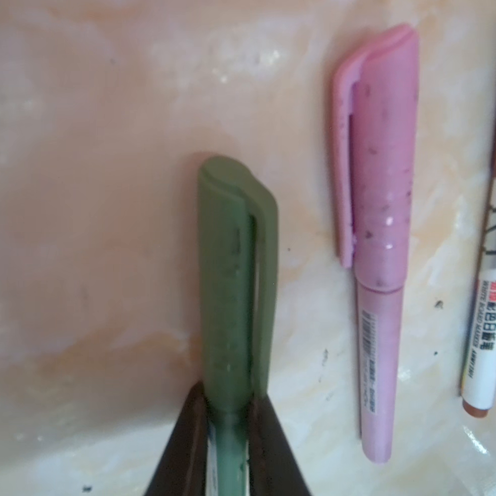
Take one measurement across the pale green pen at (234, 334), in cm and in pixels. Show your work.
Actual size ≈ 1.8 cm
Endpoints: (202, 335), (271, 334)
Apparent size = √((271 − 202)² + (335 − 334)²) = 69 px
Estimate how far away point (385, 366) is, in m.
0.102
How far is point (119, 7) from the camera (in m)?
0.058
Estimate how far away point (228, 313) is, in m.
0.077
